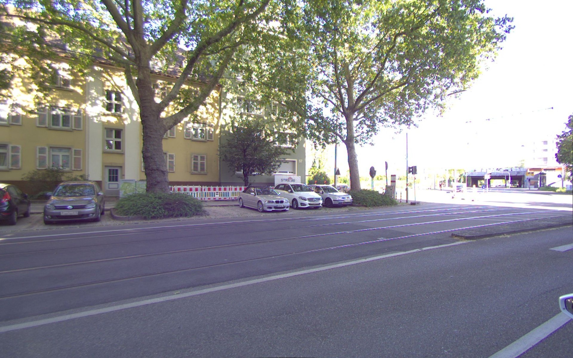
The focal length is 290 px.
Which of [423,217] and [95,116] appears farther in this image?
[95,116]

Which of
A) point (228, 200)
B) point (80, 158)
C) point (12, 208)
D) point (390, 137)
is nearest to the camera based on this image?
point (12, 208)

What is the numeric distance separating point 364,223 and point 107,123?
22.1 metres

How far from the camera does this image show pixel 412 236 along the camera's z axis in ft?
25.4

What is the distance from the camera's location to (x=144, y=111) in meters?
14.1

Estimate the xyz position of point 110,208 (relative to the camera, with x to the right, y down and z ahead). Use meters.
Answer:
(-8.44, 1.24, 13.94)

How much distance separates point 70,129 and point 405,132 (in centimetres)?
2616

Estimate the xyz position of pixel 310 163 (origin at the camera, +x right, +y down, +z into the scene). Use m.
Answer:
(5.08, -4.01, 69.39)

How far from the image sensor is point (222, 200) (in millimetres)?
20710

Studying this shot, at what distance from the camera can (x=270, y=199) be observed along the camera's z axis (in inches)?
628

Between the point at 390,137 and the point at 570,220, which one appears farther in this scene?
the point at 390,137

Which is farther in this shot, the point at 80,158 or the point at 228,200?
the point at 80,158

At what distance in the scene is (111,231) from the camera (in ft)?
27.3

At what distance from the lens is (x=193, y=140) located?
88.5 feet

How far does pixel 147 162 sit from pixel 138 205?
7.82 feet

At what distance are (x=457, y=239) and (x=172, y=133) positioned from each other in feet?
79.0

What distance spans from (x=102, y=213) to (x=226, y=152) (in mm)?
15415

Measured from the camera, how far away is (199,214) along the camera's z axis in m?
13.6

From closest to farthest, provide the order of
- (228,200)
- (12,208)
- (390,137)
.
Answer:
(12,208), (228,200), (390,137)

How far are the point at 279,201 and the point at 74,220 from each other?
9.17 metres

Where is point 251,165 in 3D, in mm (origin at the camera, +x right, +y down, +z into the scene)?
(-3279, -1355, 25609)

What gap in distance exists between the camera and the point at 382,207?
57.7 ft

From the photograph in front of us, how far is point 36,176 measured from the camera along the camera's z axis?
19.1 meters
